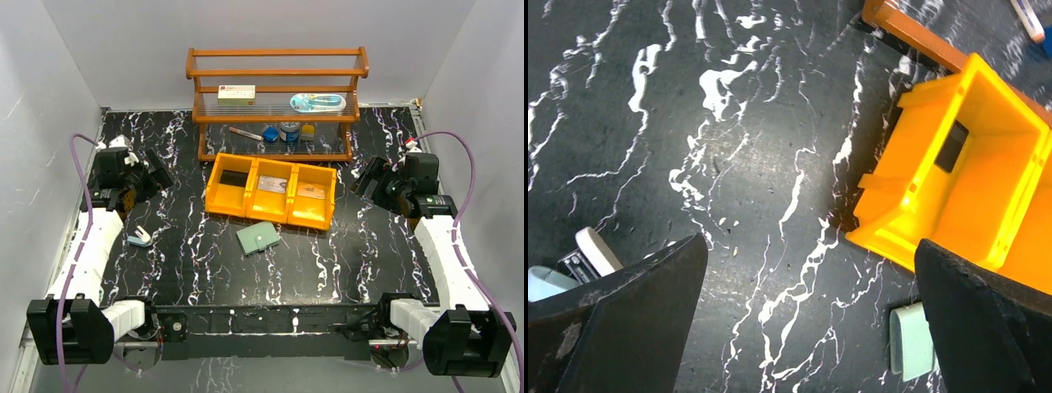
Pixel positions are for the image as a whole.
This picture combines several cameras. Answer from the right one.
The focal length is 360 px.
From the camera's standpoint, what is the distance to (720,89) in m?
0.29

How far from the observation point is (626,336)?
0.09 metres

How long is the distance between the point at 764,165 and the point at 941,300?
0.696ft

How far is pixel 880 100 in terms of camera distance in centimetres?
33.8

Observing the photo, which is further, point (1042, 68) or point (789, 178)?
point (1042, 68)

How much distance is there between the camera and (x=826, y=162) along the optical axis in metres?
0.32

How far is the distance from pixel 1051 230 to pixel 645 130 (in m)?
0.43

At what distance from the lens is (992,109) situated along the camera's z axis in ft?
1.02

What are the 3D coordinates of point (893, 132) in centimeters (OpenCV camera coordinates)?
(10.3, -6.4, 34.6)

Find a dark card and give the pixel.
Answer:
[951,146]

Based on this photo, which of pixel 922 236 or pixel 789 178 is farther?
pixel 922 236

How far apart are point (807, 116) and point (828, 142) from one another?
0.03m

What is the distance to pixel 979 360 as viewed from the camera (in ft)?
0.29

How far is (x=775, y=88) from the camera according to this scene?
0.990 feet

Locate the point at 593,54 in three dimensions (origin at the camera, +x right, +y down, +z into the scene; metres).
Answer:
(-0.137, -0.099, 0.255)

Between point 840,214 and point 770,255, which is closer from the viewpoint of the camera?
point 770,255

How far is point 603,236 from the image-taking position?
0.877 feet

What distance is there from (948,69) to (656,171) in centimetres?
28.6
